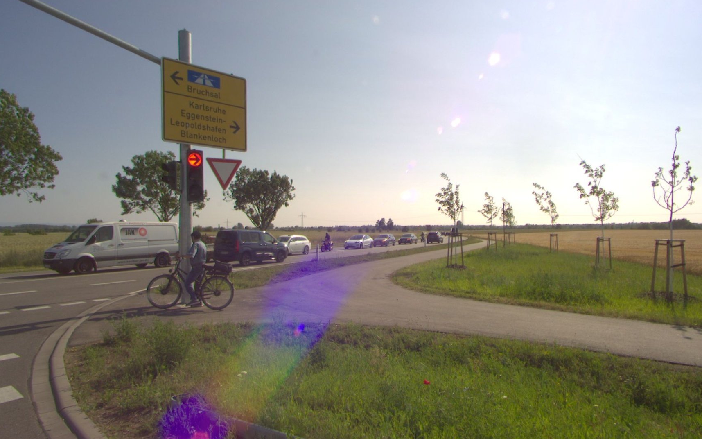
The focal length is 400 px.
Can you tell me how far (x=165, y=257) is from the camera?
20.7 meters

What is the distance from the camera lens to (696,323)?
27.5 ft

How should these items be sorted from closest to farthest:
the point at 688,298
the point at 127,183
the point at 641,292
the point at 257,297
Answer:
the point at 257,297 → the point at 688,298 → the point at 641,292 → the point at 127,183

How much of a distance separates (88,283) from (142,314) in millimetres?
7023

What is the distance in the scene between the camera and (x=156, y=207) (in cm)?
3864

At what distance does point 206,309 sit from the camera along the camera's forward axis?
8.74 m

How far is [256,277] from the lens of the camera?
1517 cm

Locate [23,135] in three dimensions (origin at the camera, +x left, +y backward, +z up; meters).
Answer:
(22.19, -27.44, 5.44)

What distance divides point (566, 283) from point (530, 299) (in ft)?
10.3

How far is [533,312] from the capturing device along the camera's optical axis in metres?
9.44

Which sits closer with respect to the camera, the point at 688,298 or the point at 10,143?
the point at 688,298

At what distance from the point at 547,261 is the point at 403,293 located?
18.0m

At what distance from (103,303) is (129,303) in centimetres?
63

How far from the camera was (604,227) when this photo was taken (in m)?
21.5

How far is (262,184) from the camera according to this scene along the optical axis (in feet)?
159

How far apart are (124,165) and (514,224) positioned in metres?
47.2

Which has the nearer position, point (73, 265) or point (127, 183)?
point (73, 265)

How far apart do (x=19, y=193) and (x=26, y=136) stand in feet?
23.0

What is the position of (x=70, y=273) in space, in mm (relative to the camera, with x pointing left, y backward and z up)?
(12366, -17627, -2280)

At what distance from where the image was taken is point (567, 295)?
35.5ft

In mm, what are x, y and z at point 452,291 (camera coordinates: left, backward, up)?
(-3206, -12566, -2172)

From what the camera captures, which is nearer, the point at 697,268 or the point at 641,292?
the point at 641,292

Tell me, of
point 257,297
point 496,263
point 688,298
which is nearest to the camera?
point 257,297
